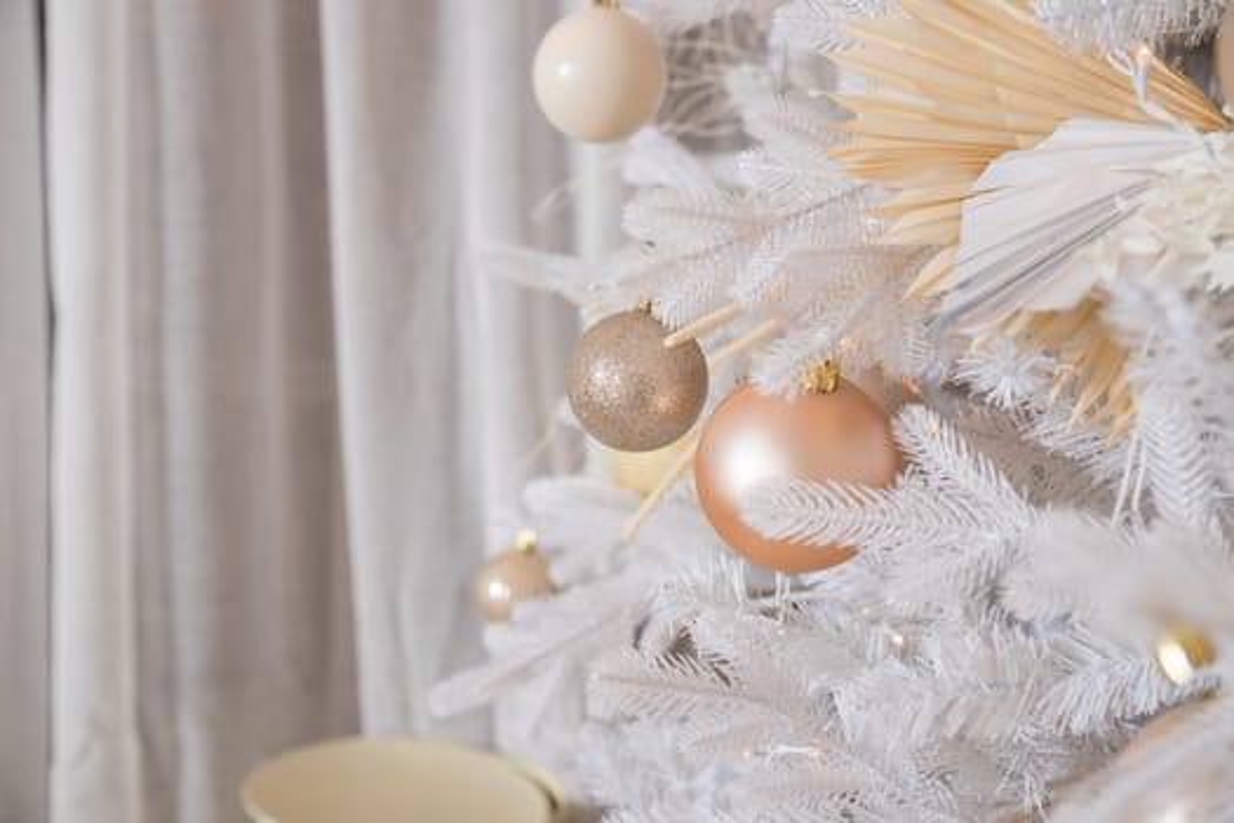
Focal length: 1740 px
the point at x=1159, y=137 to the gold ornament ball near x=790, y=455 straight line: 17.9 centimetres
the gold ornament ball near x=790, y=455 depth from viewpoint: 67.4 centimetres
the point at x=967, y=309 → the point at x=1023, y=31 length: 11.9 centimetres
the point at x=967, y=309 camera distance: 62.1 centimetres
